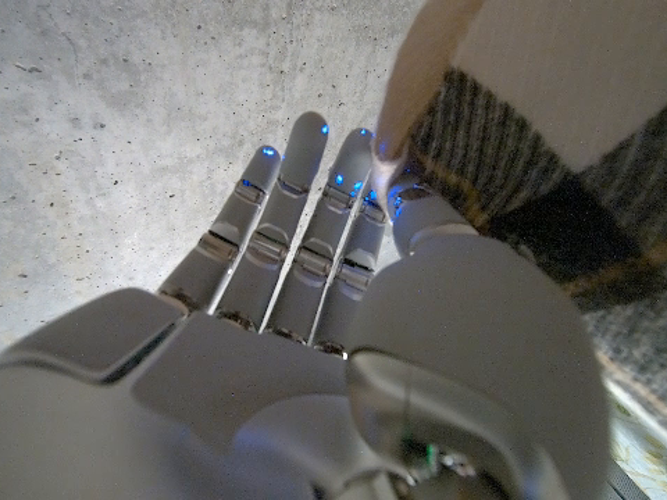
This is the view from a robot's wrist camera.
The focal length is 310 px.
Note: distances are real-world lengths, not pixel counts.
The estimated distance from the spot at pixel <93, 134> to the spot at pixel <28, 88> is 2.8 inches.
In camera coordinates, the spot at pixel <336, 35> has a depth of 19.2 inches.
From the viewpoint of this photo, the spot at pixel <396, 34> is 21.8 inches away.
